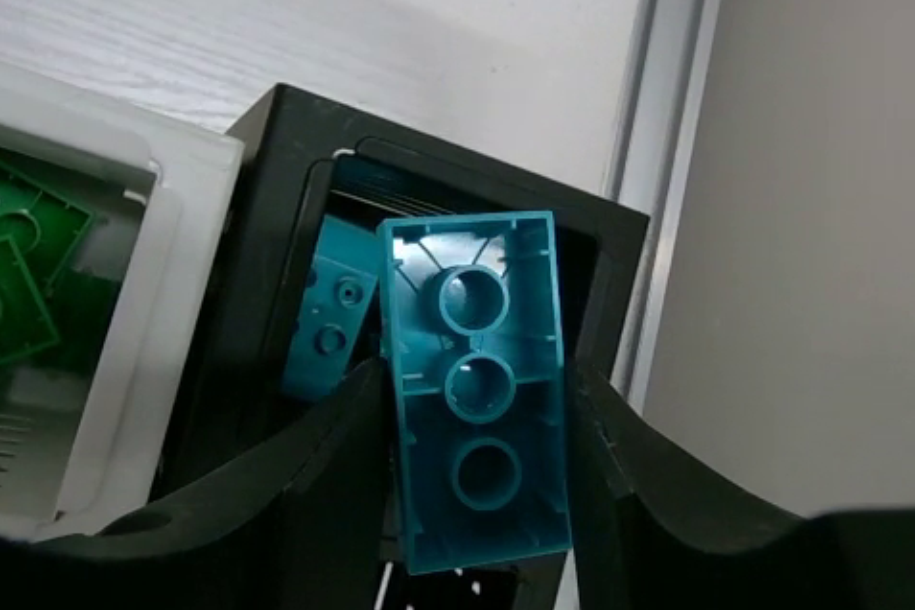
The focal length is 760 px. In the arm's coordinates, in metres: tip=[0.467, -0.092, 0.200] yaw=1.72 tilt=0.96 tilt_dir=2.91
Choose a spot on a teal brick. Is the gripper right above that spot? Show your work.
Teal brick: pixel (474, 390)
Going straight down, the gripper lands at: (479, 375)
Error right in the image ≈ -0.005 m
Error up in the image ≈ -0.001 m
Image right, in the arm's axes = (cos(yaw), sin(yaw)) = (cos(1.72), sin(1.72)) = (-0.149, 0.989)
Image up, in the arm's axes = (-sin(yaw), cos(yaw)) = (-0.989, -0.149)
Move = error right × image right + error up × image up = -0.005 × (-0.149, 0.989) + (-0.001) × (-0.989, -0.149) = (0.002, -0.005) m
Goal = tip + move = (0.467, -0.092) + (0.002, -0.005) = (0.469, -0.097) m
Length of the move = √(0.002² + (-0.005)²) = 0.005 m
Lined up (within 0.02 m)? 0.005 < 0.02, so yes
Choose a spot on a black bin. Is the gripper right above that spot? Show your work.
Black bin: pixel (275, 129)
Going straight down, the gripper lands at: (479, 375)
Error right in the image ≈ -0.032 m
Error up in the image ≈ 0.052 m
Image right, in the arm's axes = (cos(yaw), sin(yaw)) = (cos(1.72), sin(1.72)) = (-0.149, 0.989)
Image up, in the arm's axes = (-sin(yaw), cos(yaw)) = (-0.989, -0.149)
Move = error right × image right + error up × image up = -0.032 × (-0.149, 0.989) + 0.052 × (-0.989, -0.149) = (-0.047, -0.039) m
Goal = tip + move = (0.467, -0.092) + (-0.047, -0.039) = (0.420, -0.131) m
Length of the move = √((-0.047)² + (-0.039)²) = 0.061 m
Lined up (within 0.02 m)? 0.061 ≥ 0.02, so no
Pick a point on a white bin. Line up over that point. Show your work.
White bin: pixel (148, 294)
Going straight down, the gripper lands at: (479, 375)
Error right in the image ≈ -0.058 m
Error up in the image ≈ 0.017 m
Image right, in the arm's axes = (cos(yaw), sin(yaw)) = (cos(1.72), sin(1.72)) = (-0.149, 0.989)
Image up, in the arm's axes = (-sin(yaw), cos(yaw)) = (-0.989, -0.149)
Move = error right × image right + error up × image up = -0.058 × (-0.149, 0.989) + 0.017 × (-0.989, -0.149) = (-0.008, -0.060) m
Goal = tip + move = (0.467, -0.092) + (-0.008, -0.060) = (0.459, -0.152) m
Length of the move = √((-0.008)² + (-0.060)²) = 0.061 m
Lined up before the move (within 0.02 m)? 0.061 ≥ 0.02, so no
